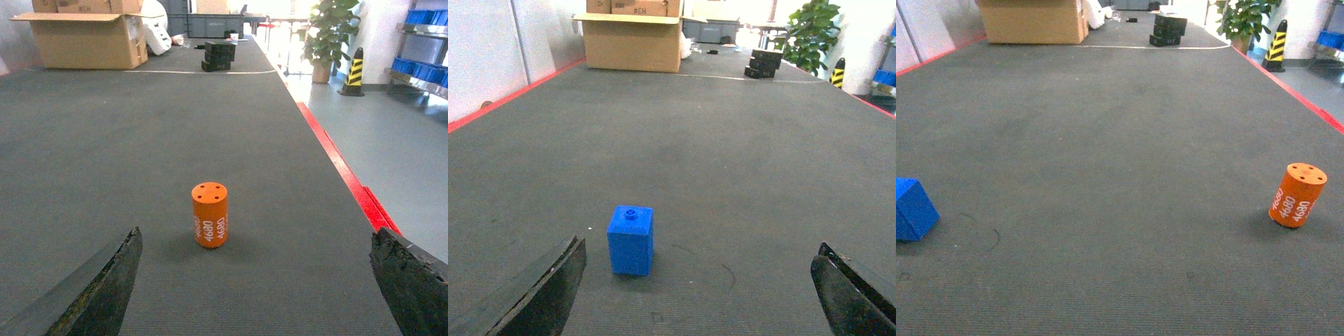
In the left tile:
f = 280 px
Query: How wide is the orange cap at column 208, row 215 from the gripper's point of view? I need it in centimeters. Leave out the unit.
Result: 4.3
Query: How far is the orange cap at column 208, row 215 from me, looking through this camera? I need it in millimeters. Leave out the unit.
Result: 340
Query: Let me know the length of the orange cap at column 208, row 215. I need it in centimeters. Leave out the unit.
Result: 8.7
